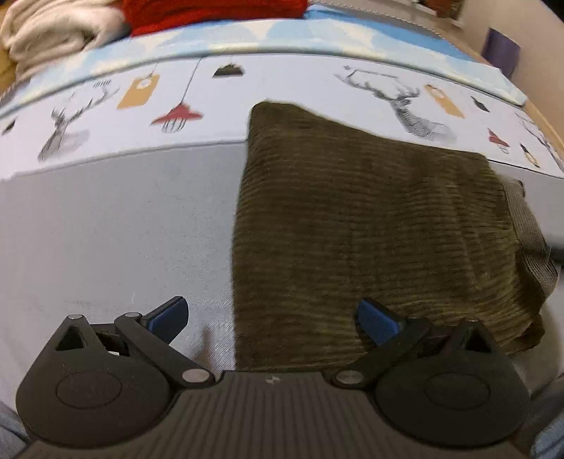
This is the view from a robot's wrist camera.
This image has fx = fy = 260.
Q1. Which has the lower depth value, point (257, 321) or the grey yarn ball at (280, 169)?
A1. This photo doesn't show any grey yarn ball.

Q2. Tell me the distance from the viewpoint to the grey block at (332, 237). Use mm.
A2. I can't spot any grey block.

